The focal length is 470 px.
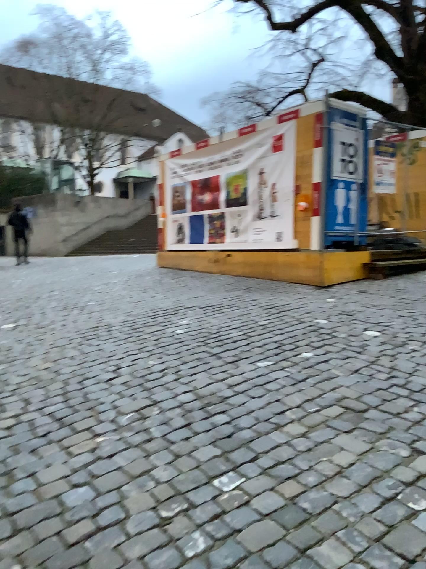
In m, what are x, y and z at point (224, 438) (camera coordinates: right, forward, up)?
(0.07, 2.59, -0.88)

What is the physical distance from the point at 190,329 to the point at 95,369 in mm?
1308

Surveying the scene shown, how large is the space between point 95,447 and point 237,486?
0.85 meters

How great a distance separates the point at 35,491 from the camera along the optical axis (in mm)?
2180

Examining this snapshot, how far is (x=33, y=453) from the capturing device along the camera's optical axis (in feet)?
8.25

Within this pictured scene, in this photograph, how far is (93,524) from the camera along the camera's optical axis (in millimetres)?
1929

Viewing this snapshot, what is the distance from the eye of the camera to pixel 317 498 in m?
2.05

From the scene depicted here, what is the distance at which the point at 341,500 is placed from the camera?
6.64ft

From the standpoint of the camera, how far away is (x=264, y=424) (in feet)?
8.98

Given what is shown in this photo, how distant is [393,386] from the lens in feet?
10.5

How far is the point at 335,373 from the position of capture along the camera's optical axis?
137 inches

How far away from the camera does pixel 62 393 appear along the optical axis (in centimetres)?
330

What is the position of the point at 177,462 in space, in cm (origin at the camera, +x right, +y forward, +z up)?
(-17, 237, -92)

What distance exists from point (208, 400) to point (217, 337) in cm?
143

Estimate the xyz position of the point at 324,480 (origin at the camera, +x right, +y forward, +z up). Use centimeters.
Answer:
(52, 218, -93)

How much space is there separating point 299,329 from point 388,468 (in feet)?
8.21

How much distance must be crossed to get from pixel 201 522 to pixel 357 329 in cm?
310
